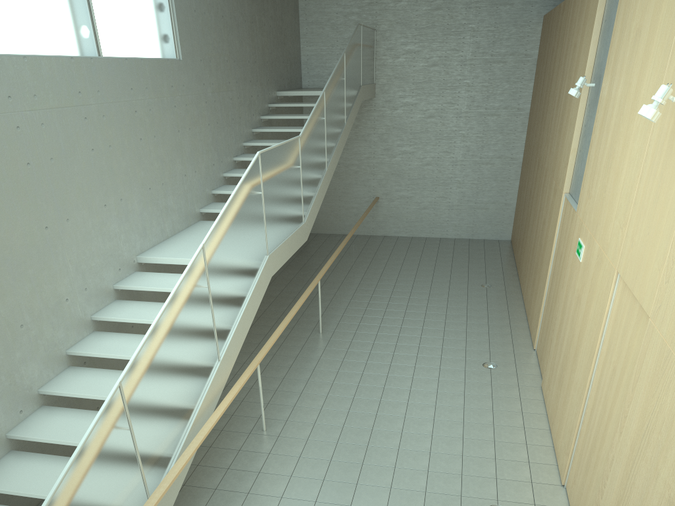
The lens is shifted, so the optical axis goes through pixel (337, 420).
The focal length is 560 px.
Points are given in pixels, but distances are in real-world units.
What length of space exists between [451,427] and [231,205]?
3160 mm

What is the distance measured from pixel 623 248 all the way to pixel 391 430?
287cm

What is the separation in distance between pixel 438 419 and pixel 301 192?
3.37 meters

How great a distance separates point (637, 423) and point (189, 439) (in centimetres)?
322

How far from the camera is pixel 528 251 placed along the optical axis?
9335 mm

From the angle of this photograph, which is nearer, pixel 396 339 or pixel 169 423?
pixel 169 423

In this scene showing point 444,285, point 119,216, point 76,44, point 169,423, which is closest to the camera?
point 169,423

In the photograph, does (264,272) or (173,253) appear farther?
(173,253)

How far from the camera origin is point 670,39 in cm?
345

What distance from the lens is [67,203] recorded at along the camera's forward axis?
5.13m

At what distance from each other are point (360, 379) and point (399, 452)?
5.42 feet

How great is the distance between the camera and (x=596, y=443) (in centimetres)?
431

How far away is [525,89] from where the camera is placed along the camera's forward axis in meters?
11.1

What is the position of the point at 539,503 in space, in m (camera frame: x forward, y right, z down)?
(5.03, 1.81, 0.74)

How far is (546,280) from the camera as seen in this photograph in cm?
720

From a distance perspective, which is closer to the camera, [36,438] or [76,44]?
[36,438]

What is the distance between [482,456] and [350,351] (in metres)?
2.83

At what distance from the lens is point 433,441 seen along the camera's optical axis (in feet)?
19.3

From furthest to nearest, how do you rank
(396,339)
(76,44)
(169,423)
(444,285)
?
(444,285), (396,339), (76,44), (169,423)

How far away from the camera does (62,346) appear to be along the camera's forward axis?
5.24 m

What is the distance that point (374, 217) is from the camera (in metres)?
12.9

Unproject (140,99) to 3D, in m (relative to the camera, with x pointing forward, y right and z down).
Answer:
(6.10, -2.14, -3.51)

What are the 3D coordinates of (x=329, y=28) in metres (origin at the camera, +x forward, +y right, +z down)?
(11.19, -0.16, -7.85)
